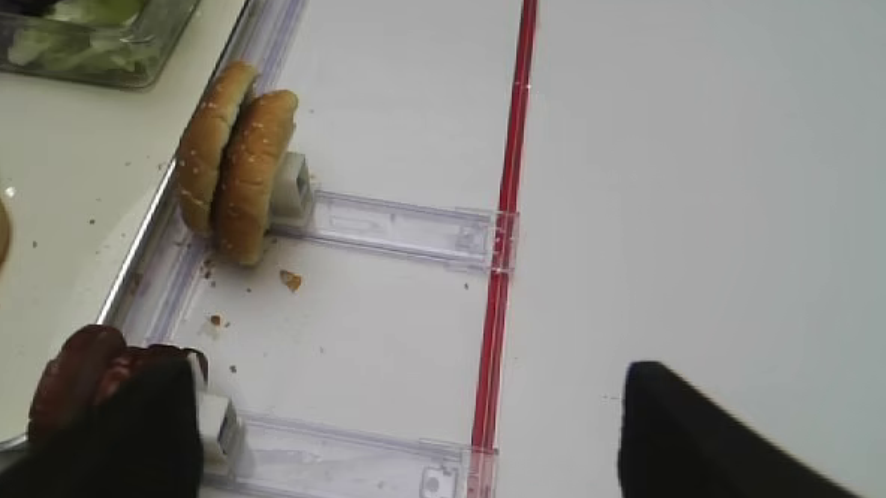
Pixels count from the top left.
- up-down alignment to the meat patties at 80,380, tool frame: down 0.084 m
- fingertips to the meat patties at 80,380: 0.200 m
